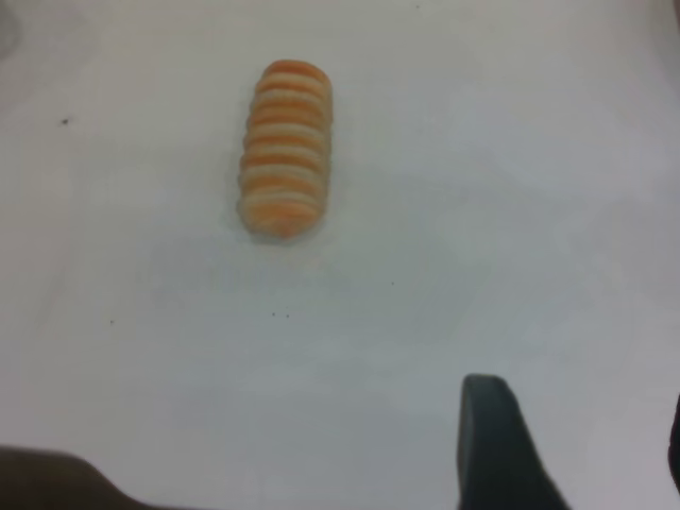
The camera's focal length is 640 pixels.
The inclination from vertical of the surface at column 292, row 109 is 87°.
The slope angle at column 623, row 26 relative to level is 0°.
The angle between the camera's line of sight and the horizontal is 63°.
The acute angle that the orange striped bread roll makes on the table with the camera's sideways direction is 87°.
